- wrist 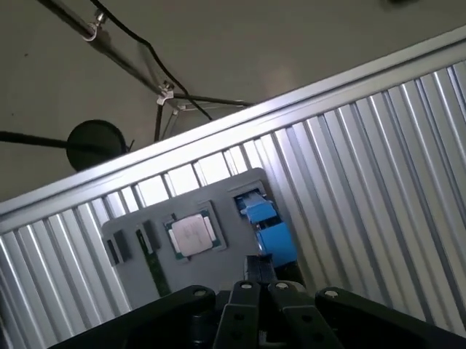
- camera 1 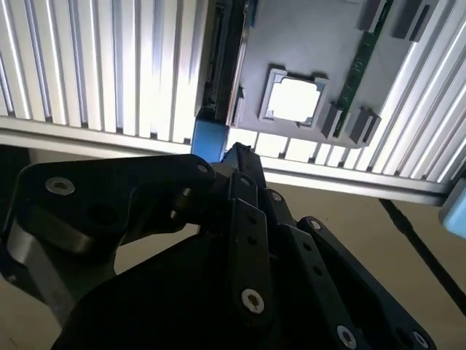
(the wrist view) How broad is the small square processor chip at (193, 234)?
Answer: 5 centimeters
